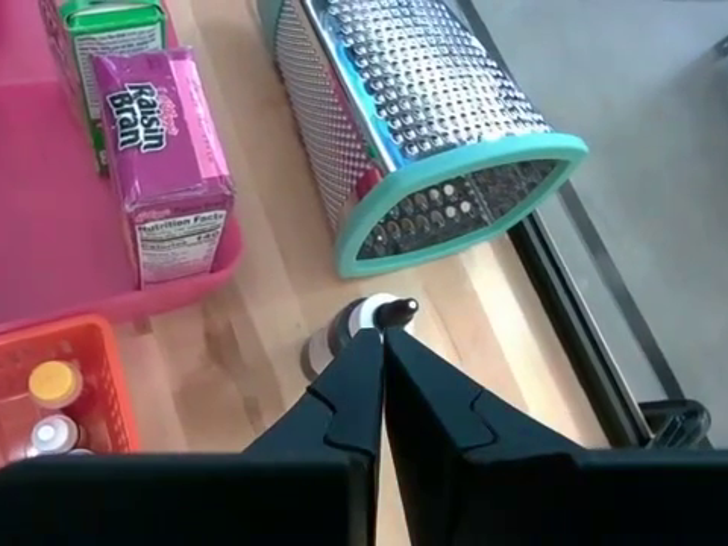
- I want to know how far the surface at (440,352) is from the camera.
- ~0.339 m
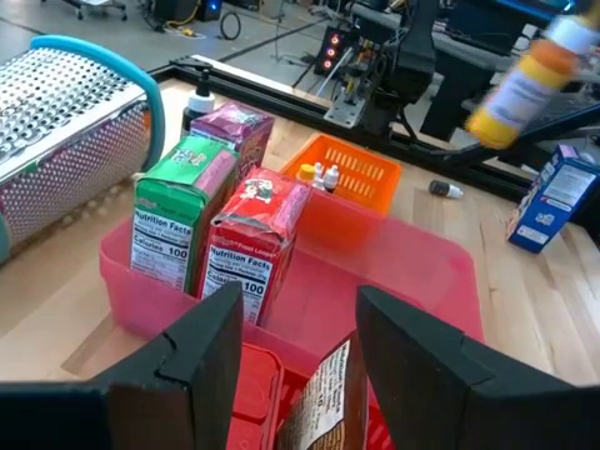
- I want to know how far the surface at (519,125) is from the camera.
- ~0.320 m
